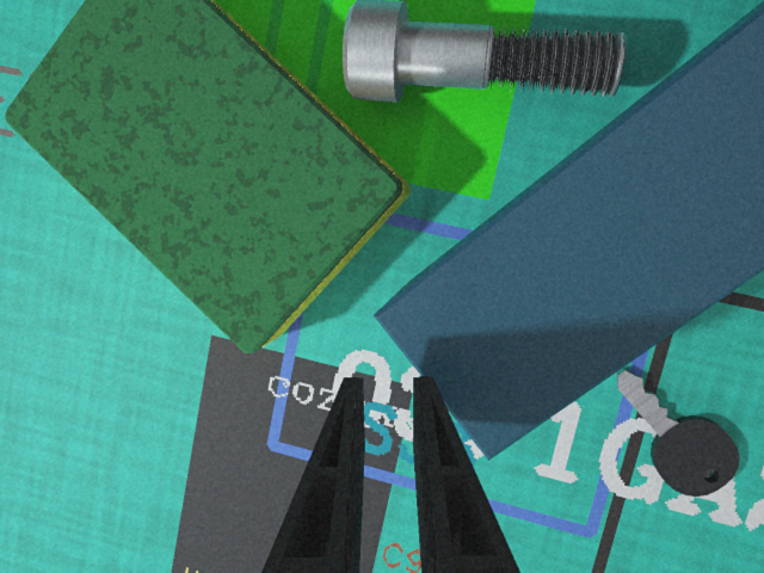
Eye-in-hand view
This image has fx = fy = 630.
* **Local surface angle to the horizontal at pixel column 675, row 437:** 0 degrees
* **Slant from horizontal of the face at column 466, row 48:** 2 degrees
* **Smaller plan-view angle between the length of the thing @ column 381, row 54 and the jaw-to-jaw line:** 6 degrees
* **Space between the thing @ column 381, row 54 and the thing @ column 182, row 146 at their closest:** 0.7 centimetres
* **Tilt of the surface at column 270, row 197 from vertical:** 90 degrees
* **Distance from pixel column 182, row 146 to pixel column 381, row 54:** 5.7 centimetres
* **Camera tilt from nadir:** 12 degrees
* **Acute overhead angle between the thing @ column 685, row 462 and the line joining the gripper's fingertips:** 49 degrees
